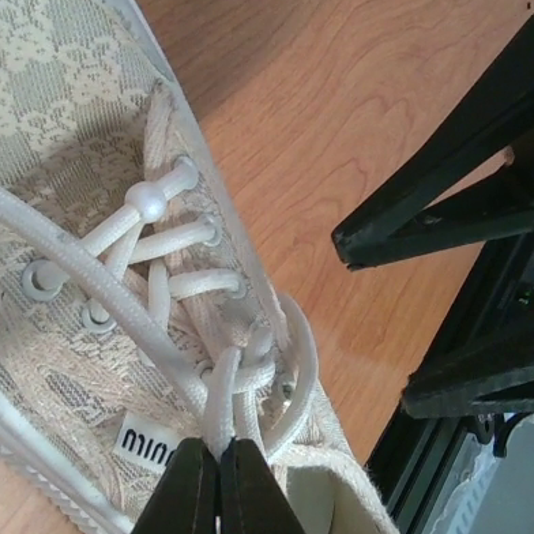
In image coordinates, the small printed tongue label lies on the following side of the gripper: left.
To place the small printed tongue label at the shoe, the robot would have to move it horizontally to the left in the image.
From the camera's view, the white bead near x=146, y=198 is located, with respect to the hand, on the left.
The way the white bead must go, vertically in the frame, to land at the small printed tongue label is down.
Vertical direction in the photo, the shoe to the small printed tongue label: down.
